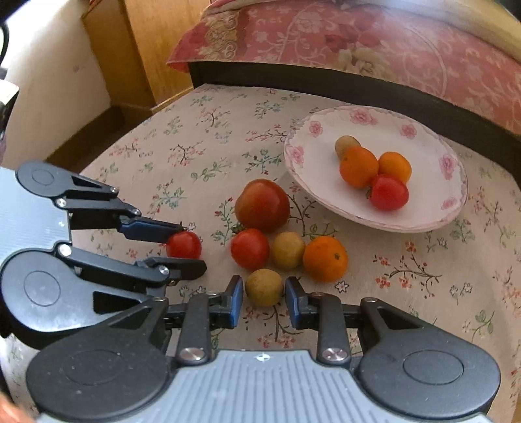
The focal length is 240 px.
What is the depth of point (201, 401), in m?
0.037
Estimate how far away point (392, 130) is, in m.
0.243
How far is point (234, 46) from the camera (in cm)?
34.6
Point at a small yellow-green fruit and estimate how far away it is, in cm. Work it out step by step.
Location: (264, 287)
Opposite edges: (262, 269), (266, 307)
Size in the image = √((266 - 262)² + (307 - 269)²) = 38 px
Real size ≈ 2.6 cm
Distance = focal length × real size / size in the image = 240 × 2.6 / 38 = 16.4 cm
